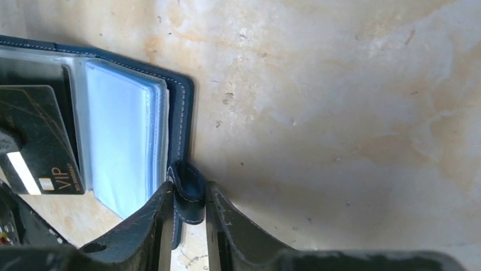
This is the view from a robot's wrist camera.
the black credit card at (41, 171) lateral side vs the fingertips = left
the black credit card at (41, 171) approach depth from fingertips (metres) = 0.04
